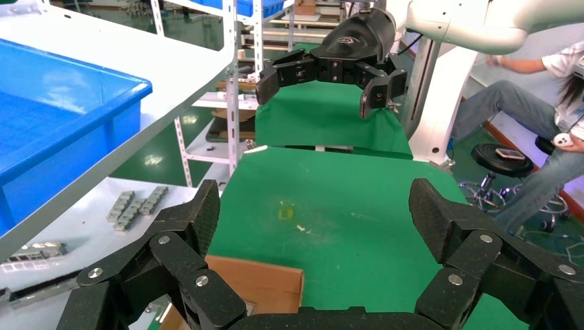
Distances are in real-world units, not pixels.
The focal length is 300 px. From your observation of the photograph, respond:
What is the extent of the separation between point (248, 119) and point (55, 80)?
1.41 metres

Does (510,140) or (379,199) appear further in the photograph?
(510,140)

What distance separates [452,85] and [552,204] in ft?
4.23

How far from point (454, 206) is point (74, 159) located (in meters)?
0.33

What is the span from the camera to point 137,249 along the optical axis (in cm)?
10.2

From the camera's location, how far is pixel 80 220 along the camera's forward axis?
78.1 centimetres

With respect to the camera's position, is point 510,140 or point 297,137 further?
point 510,140

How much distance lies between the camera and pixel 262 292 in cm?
50.4

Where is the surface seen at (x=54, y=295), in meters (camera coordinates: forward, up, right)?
(0.614, -0.264, -0.493)

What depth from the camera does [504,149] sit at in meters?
1.90

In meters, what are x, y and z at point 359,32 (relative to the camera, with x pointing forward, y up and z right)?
(0.362, 0.165, 0.081)

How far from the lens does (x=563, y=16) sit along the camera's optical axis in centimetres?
48.9

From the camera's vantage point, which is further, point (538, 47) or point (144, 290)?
point (538, 47)

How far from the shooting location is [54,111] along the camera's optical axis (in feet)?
1.32

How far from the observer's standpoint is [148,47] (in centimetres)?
66.1

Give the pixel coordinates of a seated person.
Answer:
(518, 103)

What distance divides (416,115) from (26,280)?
192.6 cm

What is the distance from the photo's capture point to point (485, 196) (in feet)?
6.67
